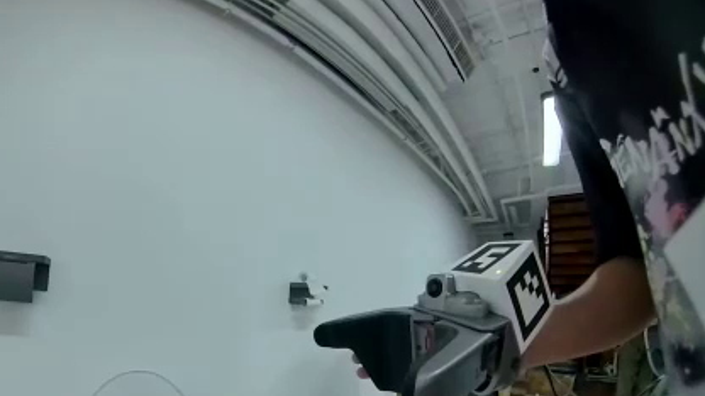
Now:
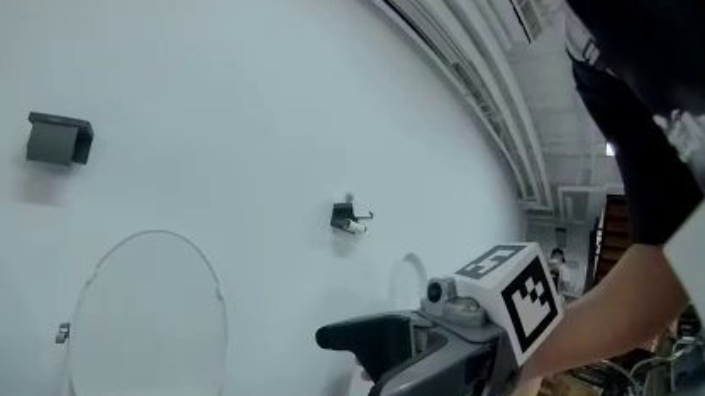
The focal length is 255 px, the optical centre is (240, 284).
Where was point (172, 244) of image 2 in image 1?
[143, 381]
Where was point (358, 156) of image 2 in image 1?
[307, 230]
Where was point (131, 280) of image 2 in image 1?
out of view
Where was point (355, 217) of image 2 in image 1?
[311, 295]
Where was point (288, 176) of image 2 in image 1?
[244, 267]
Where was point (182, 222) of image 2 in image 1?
[147, 334]
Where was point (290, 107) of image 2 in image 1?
[239, 197]
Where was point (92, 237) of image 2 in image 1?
[63, 362]
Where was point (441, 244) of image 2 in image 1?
[392, 284]
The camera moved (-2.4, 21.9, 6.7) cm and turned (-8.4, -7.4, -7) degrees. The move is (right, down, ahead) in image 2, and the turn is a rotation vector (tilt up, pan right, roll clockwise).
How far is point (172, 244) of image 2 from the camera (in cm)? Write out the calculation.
Match in image 1: (143, 381)
Lens distortion: too large to triangulate
Depth: about 58.2 cm
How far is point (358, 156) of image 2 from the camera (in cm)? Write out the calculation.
Match in image 1: (307, 230)
Lens distortion: too large to triangulate
Depth: about 110.5 cm
